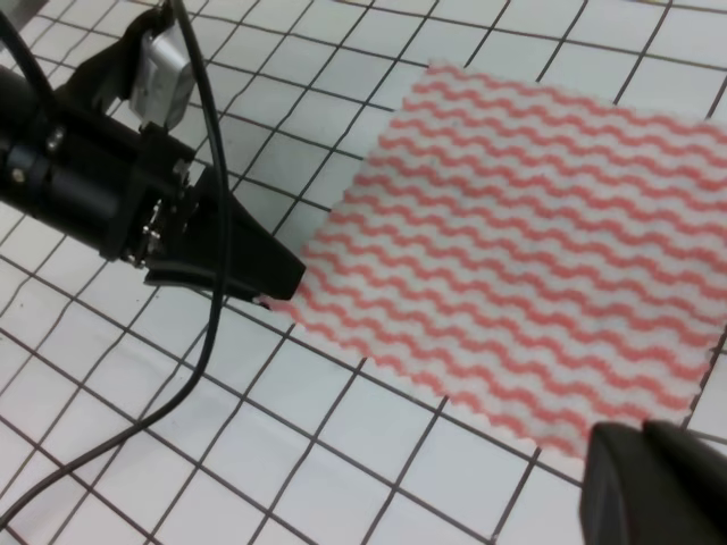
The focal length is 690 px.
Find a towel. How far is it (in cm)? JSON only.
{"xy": [520, 254], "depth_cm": 34.9}
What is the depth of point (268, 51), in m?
0.494
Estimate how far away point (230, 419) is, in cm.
35.3
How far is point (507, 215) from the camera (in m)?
0.363
